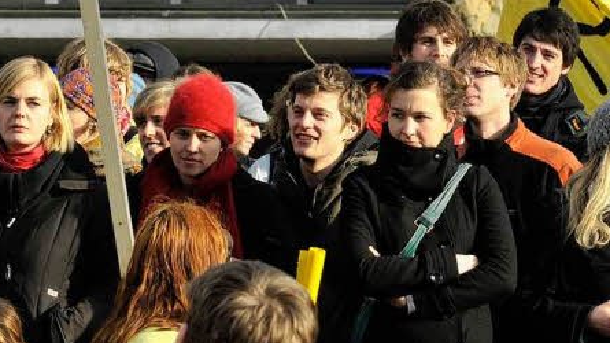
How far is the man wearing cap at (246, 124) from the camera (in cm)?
1453.7
